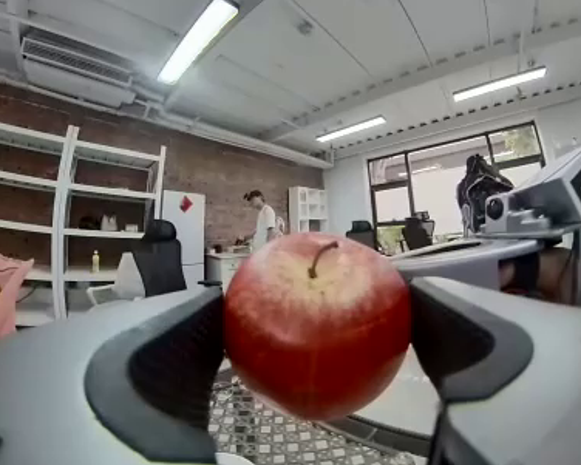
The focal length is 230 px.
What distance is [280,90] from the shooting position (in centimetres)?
244.4

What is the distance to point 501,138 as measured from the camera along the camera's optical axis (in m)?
2.805

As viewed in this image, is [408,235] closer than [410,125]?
Yes

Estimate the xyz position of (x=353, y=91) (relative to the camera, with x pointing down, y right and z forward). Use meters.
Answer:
(-1.736, 0.784, 2.478)

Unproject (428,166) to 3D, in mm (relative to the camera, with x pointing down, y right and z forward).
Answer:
(-1132, 2561, 3748)

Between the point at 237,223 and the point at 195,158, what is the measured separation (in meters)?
1.101

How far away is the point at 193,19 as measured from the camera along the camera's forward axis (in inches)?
50.62

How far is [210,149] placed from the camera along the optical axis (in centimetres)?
310.8

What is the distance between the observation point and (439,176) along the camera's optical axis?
364.2cm

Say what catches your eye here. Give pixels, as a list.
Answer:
- apple (317,325)

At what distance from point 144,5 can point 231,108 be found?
1.840m

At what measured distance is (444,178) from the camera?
359.1cm

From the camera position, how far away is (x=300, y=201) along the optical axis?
13.707 ft

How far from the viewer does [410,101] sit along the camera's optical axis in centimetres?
265.5

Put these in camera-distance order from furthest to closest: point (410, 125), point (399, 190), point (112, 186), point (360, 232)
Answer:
point (399, 190) > point (410, 125) > point (360, 232) > point (112, 186)

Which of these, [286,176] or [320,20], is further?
[286,176]

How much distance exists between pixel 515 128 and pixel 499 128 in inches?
10.87

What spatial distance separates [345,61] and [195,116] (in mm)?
2332
